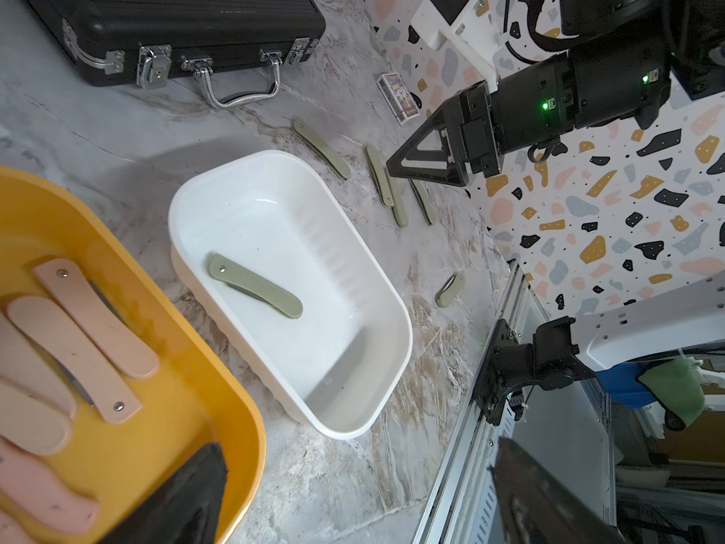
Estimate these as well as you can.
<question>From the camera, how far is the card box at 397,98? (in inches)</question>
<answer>23.1</answer>
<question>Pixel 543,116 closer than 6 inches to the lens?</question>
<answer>no</answer>
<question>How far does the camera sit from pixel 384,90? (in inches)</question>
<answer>23.0</answer>
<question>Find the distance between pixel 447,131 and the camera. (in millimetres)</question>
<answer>256</answer>
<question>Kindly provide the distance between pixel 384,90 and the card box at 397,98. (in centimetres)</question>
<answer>2.7</answer>
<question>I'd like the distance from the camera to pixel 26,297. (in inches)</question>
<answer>7.6</answer>
